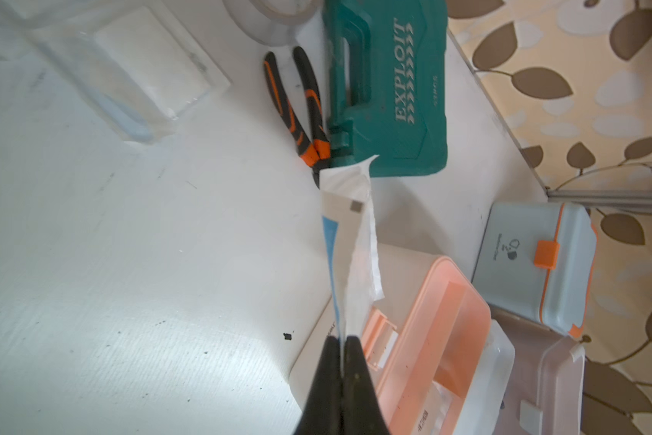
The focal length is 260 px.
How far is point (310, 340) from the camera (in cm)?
32.7
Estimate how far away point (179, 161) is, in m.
0.245
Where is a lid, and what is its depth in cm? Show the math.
Position in the image: (564, 255)
Edge pixels: (553, 328), (572, 203)
Size in the image = sqrt((572 - 553)**2 + (328 - 203)**2) = 126 px
Physical size ~ 20.8 cm
Depth = focal length * physical size / size in the image = 260 * 20.8 / 126 = 42.9 cm
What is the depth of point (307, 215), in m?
0.323
